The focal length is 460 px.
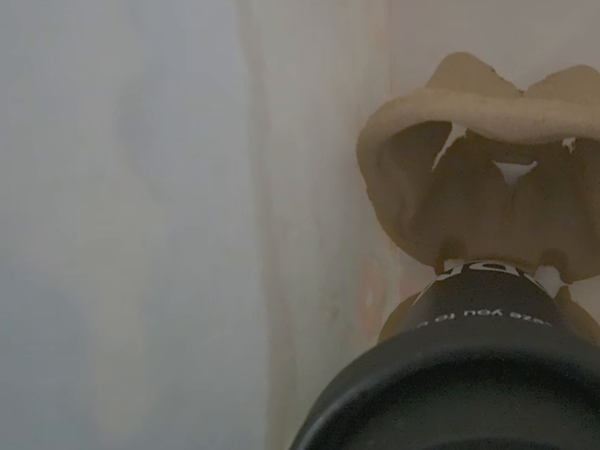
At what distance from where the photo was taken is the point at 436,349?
2.86 inches

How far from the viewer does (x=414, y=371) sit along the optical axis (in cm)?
7.5

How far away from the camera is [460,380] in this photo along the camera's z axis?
0.071m

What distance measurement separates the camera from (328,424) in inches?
3.25

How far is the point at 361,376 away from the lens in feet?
0.259
